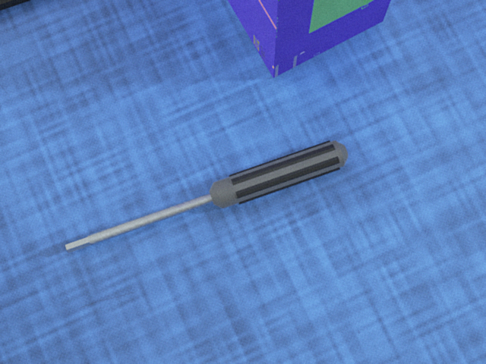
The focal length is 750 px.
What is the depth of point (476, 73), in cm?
33.0
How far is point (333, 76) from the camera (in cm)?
33.1
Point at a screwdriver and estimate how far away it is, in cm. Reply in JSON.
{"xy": [240, 187], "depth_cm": 30.8}
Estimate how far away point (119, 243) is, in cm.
31.5
